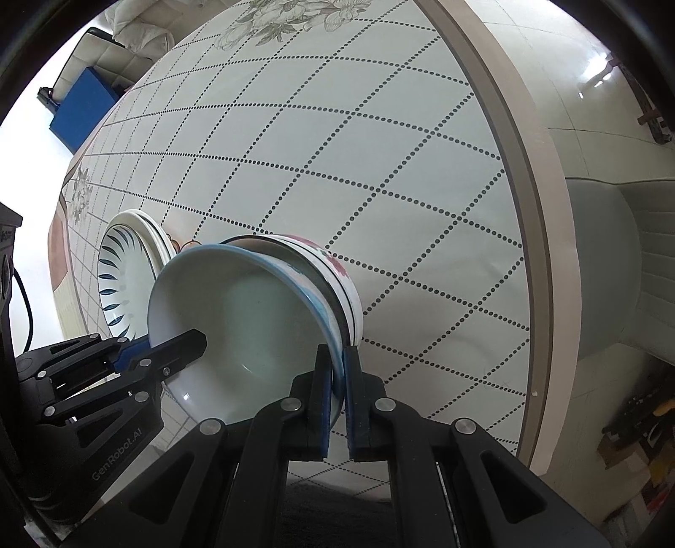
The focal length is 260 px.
Give a pixel on a bowl, and its distance along the optical axis in cm.
Answer:
x=244, y=320, 16.6 centimeters
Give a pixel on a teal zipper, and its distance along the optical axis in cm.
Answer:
No teal zipper visible.
